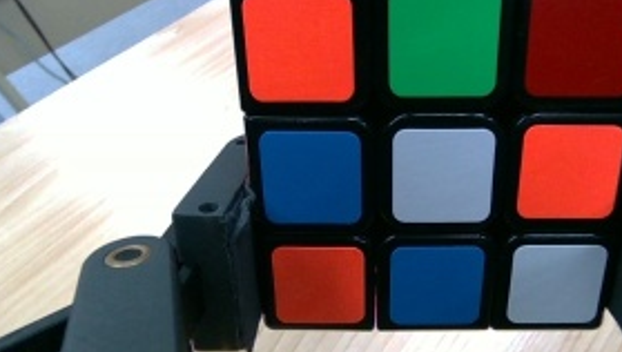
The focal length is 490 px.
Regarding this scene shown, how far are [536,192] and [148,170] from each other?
28.2 cm

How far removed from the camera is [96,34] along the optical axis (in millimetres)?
1679

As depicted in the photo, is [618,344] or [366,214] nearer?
[366,214]

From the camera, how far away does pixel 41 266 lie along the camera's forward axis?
286 millimetres

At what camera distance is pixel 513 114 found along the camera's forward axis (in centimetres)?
7.4

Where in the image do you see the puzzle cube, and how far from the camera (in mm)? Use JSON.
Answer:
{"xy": [442, 150], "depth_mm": 77}

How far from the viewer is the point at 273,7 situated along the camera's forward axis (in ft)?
0.243

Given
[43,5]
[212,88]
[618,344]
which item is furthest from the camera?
[43,5]

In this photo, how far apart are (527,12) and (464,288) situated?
48mm

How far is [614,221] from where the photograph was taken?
0.252 feet

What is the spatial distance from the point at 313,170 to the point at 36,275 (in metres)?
0.254

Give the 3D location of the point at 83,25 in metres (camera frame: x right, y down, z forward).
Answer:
(-0.657, -0.443, 1.486)

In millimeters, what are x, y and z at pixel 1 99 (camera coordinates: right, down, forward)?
(-889, -226, 1510)

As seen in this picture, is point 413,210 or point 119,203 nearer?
point 413,210

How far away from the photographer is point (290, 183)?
84 mm

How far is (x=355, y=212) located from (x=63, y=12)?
1597 mm

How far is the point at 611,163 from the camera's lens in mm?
74

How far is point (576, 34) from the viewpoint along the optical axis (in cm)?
6.8
